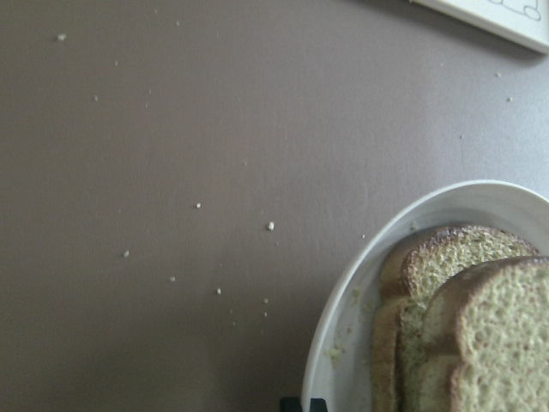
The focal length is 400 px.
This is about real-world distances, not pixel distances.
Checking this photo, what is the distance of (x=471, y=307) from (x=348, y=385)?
6.1cm

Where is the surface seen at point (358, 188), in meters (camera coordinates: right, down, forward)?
(0.050, -0.012, 0.239)

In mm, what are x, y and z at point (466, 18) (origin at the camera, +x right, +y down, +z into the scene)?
(141, -140, 292)

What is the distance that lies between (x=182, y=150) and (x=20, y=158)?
74mm

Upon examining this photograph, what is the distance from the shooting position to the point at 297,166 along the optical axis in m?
0.230

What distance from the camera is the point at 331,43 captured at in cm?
25.8

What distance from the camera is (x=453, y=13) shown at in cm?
28.9

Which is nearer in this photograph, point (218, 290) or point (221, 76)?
point (218, 290)

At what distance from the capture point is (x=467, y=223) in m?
0.195

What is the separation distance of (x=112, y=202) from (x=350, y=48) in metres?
0.177

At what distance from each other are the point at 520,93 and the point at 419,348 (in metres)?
0.244

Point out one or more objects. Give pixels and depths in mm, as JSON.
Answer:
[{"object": "sandwich", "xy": [467, 326], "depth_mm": 143}]

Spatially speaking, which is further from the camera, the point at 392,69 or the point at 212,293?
the point at 392,69

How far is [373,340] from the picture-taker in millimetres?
171

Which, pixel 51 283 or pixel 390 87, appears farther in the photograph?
pixel 390 87

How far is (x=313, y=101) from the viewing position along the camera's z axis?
24.3cm

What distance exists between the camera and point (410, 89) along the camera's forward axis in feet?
0.886

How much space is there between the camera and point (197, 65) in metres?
0.224
